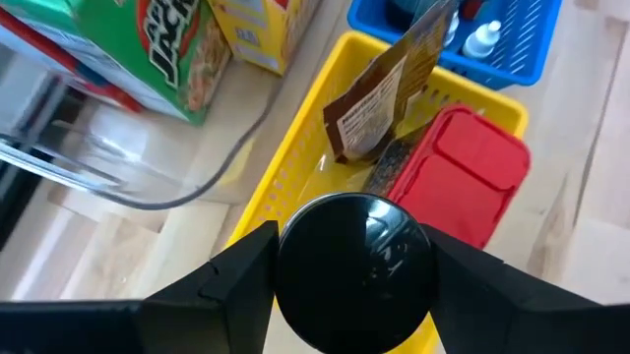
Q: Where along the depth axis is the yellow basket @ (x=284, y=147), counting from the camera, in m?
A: Somewhere near 0.171 meters.
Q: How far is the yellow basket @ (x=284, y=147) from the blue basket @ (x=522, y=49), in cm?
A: I get 15.6 centimeters.
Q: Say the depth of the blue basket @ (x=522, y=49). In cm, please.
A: It's roughly 19.2 centimeters from the lens.
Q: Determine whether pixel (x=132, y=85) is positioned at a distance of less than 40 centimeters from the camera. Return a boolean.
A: true
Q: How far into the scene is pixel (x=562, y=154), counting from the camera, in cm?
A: Approximately 22.2 centimeters.
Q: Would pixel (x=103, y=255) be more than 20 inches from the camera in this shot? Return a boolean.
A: false
